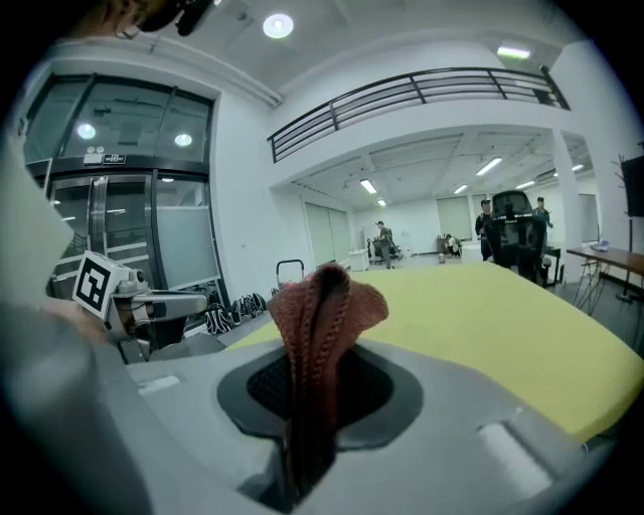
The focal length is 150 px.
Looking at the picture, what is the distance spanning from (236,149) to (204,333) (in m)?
3.15

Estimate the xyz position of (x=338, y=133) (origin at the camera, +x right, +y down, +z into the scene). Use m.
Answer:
(0.226, -2.014, 1.985)

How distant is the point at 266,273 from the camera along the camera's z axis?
278.7cm

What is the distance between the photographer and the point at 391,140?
1.76 meters

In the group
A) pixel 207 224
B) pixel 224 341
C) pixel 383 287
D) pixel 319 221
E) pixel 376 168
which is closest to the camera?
pixel 383 287

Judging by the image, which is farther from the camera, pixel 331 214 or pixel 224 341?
pixel 331 214

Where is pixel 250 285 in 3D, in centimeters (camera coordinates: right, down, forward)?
(-128.5, 42.2, 247.3)

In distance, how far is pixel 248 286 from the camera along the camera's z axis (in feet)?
8.03

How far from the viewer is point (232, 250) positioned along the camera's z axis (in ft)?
7.38

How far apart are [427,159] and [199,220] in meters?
4.58

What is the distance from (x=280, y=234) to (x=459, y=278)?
3.10 m

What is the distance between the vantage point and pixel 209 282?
7.326 ft

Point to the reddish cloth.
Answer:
(321,303)

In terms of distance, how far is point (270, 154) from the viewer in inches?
113.33

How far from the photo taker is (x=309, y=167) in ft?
7.83

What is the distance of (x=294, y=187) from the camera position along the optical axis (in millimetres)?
3570

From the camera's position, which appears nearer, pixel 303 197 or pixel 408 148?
pixel 408 148

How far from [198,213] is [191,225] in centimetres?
23.8
